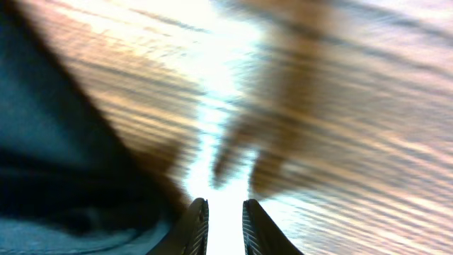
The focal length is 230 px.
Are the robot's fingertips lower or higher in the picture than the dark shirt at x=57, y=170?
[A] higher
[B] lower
[B]
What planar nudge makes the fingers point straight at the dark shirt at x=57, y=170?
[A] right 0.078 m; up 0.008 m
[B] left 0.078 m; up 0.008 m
[B]
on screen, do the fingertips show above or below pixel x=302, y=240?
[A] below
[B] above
[B]
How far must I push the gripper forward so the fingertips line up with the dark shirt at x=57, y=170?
0.016 m
